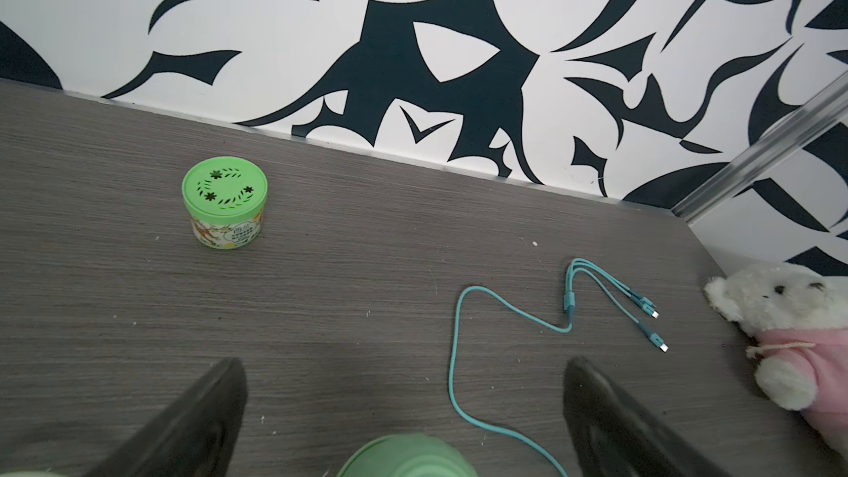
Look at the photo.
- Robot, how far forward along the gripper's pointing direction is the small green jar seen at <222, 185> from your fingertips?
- 8.0 inches
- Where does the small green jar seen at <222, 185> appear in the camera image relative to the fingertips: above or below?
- Above
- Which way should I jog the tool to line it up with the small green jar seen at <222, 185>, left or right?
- Left
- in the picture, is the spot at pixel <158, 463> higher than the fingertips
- No
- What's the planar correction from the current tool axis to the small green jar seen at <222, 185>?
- Left 6.1 inches and down 1.6 inches
